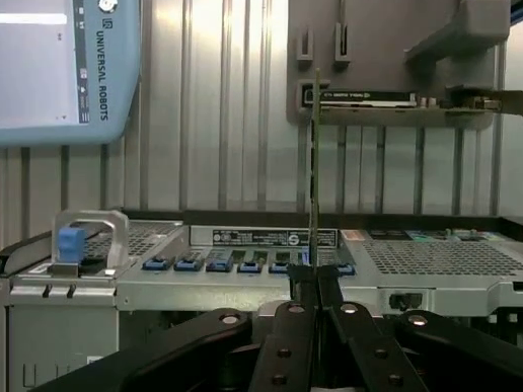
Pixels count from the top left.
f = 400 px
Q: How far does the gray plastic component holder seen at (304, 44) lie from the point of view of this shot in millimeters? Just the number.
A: 380
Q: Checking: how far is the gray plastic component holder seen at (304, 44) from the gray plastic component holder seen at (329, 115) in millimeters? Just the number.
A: 73
